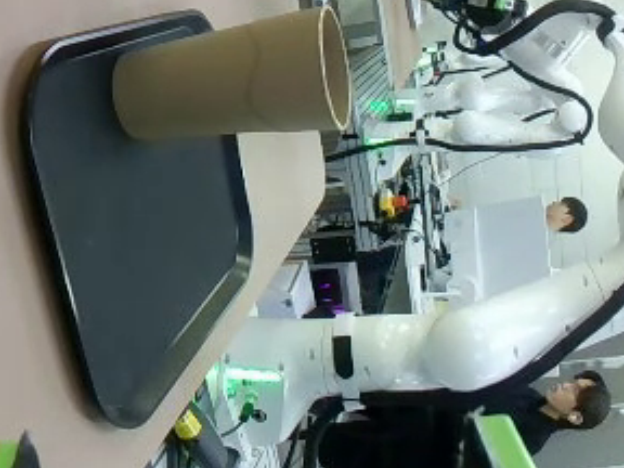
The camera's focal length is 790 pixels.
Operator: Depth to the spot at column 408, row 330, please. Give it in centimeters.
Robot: 105.8
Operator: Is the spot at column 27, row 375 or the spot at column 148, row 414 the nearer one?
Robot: spot at column 27, row 375
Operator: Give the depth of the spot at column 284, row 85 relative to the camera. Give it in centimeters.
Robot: 49.7
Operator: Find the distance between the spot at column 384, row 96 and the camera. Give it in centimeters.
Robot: 289.8
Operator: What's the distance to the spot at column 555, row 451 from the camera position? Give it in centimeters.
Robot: 421.7
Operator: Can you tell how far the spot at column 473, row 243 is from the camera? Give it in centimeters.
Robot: 269.1
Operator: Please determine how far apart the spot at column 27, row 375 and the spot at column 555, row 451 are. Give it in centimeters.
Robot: 426.2
